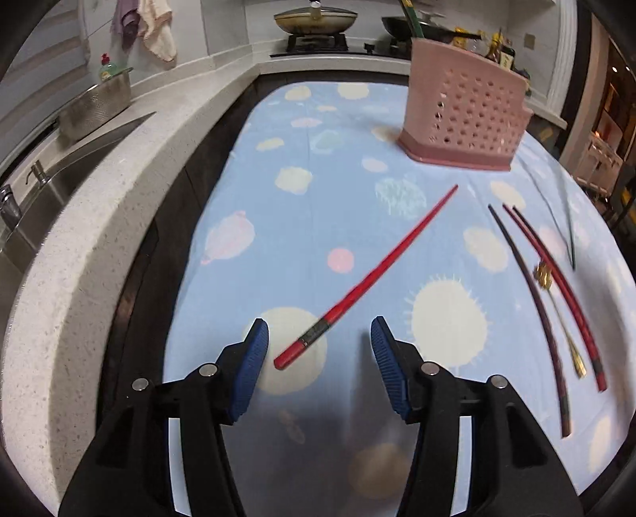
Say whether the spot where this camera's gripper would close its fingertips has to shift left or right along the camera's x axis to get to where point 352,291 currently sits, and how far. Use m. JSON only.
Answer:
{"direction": "right", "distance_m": 0.022}

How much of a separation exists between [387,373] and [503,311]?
0.404ft

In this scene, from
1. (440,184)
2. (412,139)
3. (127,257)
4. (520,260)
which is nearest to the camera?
(127,257)

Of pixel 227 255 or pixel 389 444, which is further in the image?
pixel 227 255

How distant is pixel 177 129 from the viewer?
0.201 metres

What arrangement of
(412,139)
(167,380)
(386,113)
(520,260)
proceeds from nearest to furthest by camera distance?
(167,380) < (520,260) < (412,139) < (386,113)

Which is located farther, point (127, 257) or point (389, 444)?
point (127, 257)

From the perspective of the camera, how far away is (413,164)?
0.246 m

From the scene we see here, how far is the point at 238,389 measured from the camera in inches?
2.97

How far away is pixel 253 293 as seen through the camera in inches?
5.97

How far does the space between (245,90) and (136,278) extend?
1.595ft

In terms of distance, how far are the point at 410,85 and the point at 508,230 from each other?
0.631ft

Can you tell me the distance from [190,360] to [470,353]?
0.175 metres

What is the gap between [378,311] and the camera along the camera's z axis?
145 mm

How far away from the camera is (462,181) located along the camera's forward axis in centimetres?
23.2

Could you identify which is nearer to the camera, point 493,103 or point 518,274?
point 518,274

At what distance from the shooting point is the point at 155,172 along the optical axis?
0.564 feet

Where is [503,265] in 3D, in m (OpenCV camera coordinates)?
(0.157, 0.007, 0.164)

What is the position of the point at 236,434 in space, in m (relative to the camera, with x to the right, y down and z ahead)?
(-0.044, 0.095, 0.100)

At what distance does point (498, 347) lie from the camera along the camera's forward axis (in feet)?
0.408

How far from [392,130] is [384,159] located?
8.9 centimetres

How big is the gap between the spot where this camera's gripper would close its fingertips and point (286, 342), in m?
0.023

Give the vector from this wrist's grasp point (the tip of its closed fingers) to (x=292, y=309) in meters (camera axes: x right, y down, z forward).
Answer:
(-0.015, -0.003, 0.015)

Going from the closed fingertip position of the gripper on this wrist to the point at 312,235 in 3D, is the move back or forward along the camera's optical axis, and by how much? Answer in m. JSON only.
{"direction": "forward", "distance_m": 0.048}

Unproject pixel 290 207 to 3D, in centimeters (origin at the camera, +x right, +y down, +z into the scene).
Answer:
(-2.3, -4.0, 19.4)

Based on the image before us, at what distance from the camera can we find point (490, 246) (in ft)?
0.578

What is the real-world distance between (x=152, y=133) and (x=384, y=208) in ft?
0.878
